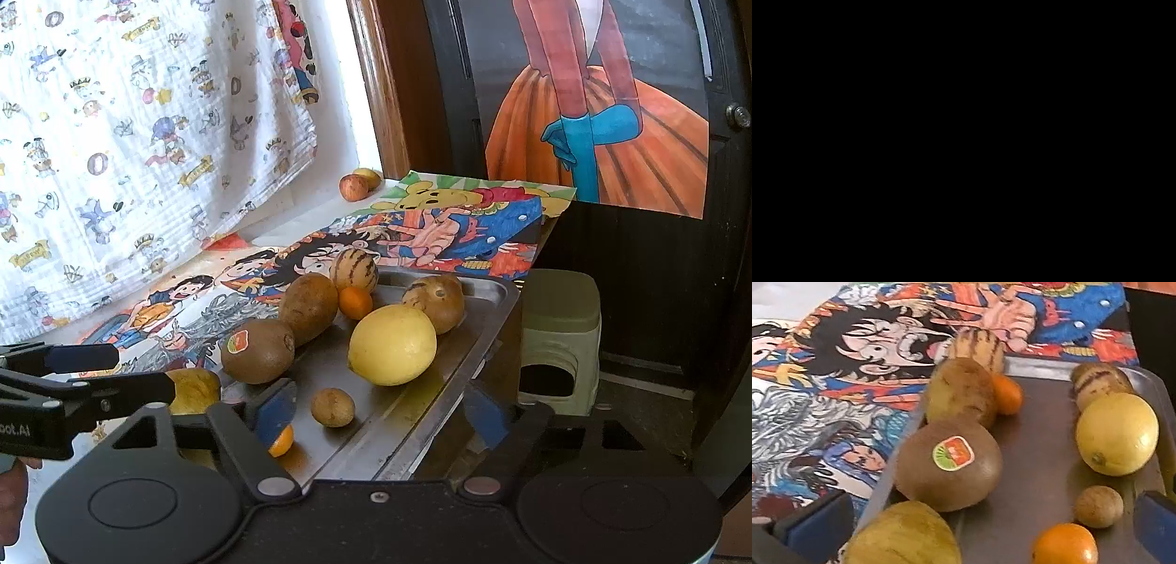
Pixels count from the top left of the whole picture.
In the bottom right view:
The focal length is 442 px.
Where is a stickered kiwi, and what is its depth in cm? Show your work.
Position in the image: (949, 464)
Edge pixels: (895, 481), (999, 450)
Apparent size = sqrt((999 - 895)^2 + (481 - 450)^2) = 109 px
Physical size ≈ 6.1 cm
Distance from the camera = focal length * physical size / apparent size = 442 * 6.1 / 109 = 24.7 cm
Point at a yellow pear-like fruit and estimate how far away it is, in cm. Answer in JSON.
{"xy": [902, 554], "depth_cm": 16.8}
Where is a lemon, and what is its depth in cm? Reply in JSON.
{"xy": [1117, 434], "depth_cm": 26.7}
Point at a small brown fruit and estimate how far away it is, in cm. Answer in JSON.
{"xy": [1099, 506], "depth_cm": 23.9}
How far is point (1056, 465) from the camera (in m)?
0.30
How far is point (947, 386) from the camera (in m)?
0.29
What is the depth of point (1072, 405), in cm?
36.2
